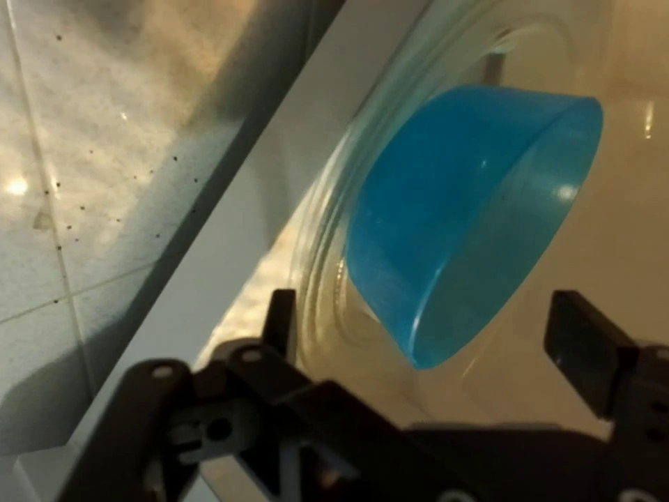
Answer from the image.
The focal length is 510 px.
<question>Tell me which of the spot at pixel 286,360 and the spot at pixel 99,314 sits nearer to the lens. Format: JSON</question>
<answer>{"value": "spot at pixel 286,360"}</answer>
<question>Which one is more in the foreground, the blue bowl at 434,195 or the spot at pixel 313,324? Format: JSON</question>
<answer>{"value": "blue bowl at 434,195"}</answer>
<question>Give an estimate of the distance between the spot at pixel 99,314 and the blue bowl at 434,195. Give it in mm. Format: JSON</question>
<answer>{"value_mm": 140}</answer>
<question>Distance from the spot at pixel 282,377 to the spot at pixel 313,324 in mm? Format: JSON</question>
<answer>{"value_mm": 113}</answer>
